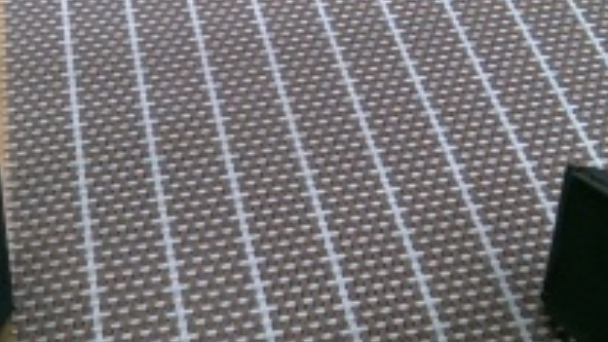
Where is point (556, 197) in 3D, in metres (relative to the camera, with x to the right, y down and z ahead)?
(0.043, 0.004, 0.115)

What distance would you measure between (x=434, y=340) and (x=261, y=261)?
2.9 centimetres

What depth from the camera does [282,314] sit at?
99 millimetres

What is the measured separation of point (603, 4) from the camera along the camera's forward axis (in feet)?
0.454

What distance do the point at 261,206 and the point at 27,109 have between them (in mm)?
47

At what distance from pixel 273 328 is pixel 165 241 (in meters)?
0.022

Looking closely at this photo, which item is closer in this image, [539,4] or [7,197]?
[7,197]

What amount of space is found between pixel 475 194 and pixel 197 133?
0.162ft

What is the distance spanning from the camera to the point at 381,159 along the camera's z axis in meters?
0.114

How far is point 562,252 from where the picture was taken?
0.296 ft

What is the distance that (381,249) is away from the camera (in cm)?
10.6

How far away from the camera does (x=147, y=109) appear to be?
11.4cm

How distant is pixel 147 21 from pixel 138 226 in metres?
0.045

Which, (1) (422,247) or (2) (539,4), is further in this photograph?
(2) (539,4)

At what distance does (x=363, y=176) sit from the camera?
0.112m

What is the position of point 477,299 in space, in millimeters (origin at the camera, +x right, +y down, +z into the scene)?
(27, 20, 104)

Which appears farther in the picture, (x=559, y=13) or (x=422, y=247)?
(x=559, y=13)

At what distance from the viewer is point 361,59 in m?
0.125

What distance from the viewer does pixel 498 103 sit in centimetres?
12.3

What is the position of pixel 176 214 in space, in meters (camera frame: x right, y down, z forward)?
(-0.022, 0.007, 0.105)
